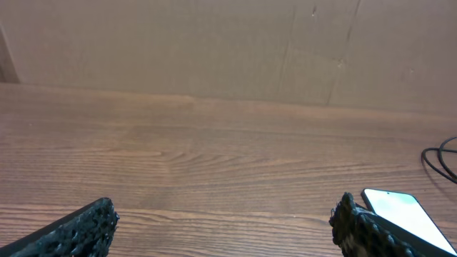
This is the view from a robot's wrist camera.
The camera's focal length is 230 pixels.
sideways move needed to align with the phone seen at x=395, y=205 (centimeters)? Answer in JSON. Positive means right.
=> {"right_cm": 23.5}
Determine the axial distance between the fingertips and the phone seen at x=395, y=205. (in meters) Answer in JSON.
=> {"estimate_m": 0.172}
